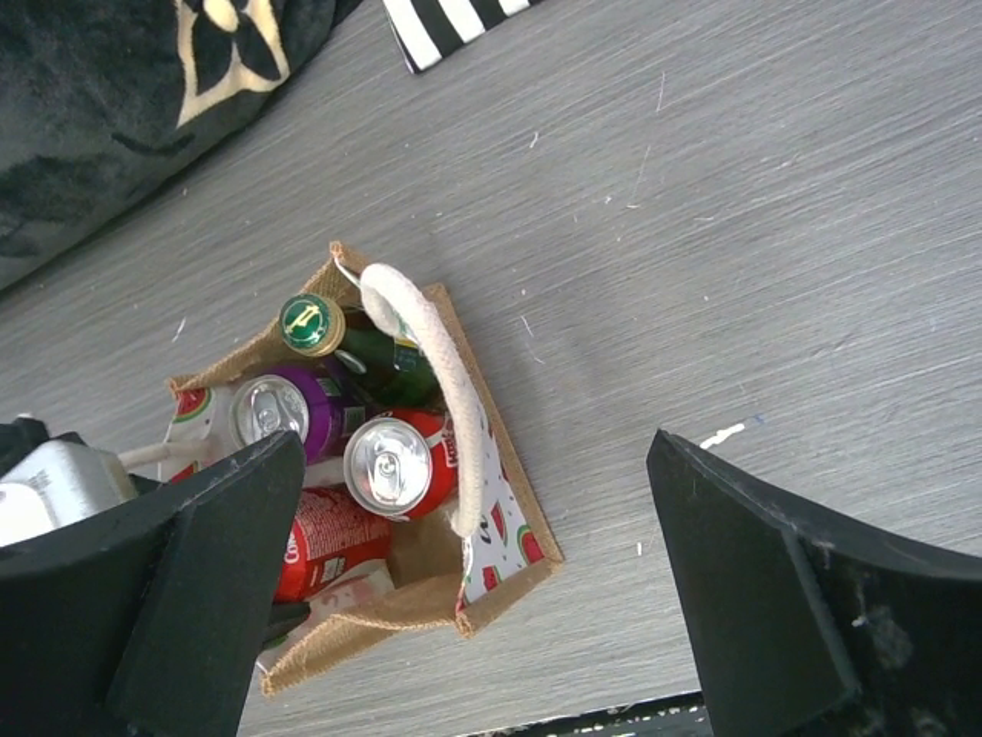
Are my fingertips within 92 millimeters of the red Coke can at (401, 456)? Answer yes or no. No.
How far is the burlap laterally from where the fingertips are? Left: 41 millimeters.
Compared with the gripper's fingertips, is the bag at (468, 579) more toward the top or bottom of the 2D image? Bottom.
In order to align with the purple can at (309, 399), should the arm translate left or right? Left.
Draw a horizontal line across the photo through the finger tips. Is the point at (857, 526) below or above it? Below.
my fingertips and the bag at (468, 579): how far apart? 146 millimeters.
